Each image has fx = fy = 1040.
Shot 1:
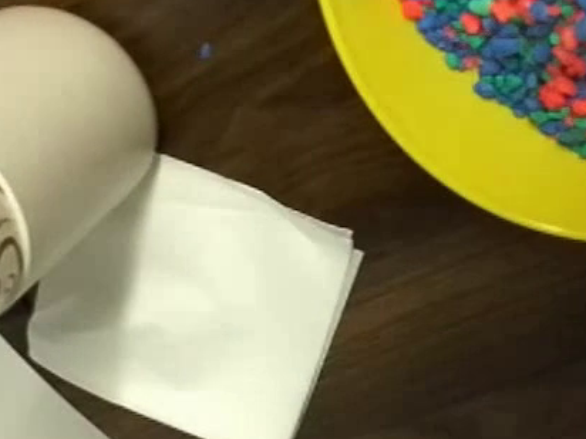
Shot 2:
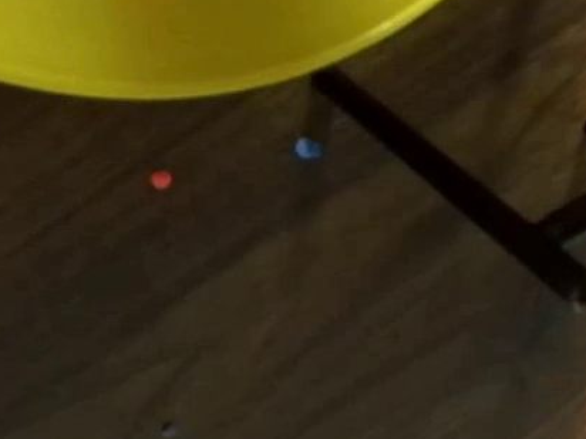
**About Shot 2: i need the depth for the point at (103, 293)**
Roughly 27.7 centimetres.

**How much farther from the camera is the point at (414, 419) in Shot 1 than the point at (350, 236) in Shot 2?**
14.8 centimetres.

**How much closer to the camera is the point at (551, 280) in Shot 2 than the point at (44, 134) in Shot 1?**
14.9 centimetres.

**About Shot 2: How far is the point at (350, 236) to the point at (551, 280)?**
Roughly 10.7 centimetres.

